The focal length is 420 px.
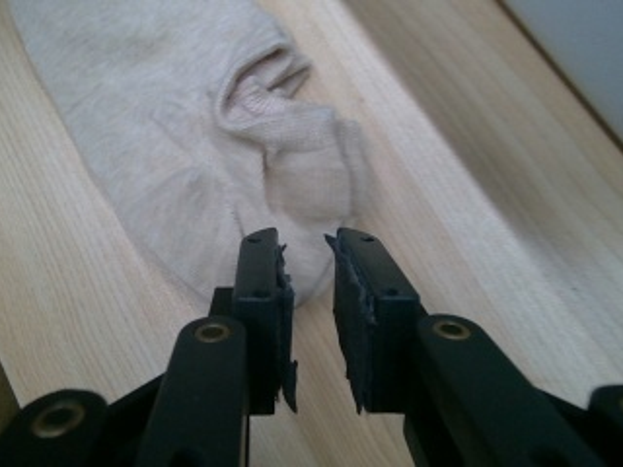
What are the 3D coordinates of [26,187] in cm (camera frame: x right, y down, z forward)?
(-10.9, -1.7, 15.1)

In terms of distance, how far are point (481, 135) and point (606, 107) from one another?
36 mm

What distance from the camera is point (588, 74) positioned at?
141mm

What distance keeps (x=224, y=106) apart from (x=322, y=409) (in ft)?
0.366

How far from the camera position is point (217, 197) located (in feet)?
0.492

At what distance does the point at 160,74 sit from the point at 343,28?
7.2 centimetres

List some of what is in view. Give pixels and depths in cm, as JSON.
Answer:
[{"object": "tray", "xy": [610, 76], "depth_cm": 13.4}]

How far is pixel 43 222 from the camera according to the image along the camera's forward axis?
149 millimetres

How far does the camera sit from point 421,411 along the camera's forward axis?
7.0cm

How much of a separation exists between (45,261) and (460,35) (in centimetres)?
17.2

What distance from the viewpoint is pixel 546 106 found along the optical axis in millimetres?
154

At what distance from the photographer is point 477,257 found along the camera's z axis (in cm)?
14.6

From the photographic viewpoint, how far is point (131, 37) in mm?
160

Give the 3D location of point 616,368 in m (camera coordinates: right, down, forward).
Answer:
(0.095, 0.042, 0.141)

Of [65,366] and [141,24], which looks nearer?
[65,366]

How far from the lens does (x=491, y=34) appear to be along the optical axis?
0.520 ft
